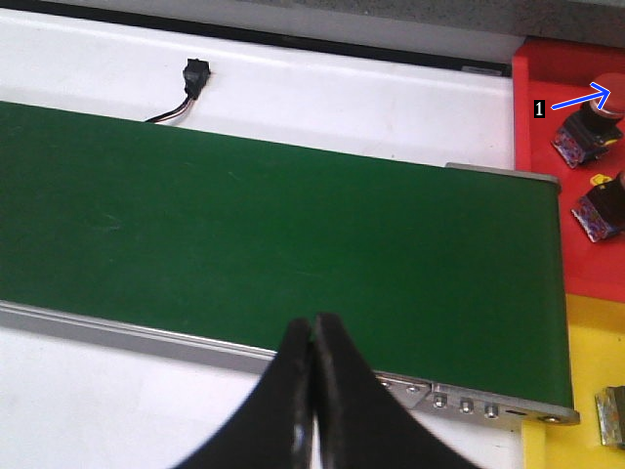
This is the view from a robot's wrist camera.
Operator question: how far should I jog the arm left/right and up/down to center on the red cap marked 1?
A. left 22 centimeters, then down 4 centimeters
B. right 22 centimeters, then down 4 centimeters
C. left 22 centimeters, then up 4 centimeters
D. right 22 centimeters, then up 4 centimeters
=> D. right 22 centimeters, then up 4 centimeters
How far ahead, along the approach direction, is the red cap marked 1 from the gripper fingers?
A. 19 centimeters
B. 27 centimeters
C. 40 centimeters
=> B. 27 centimeters
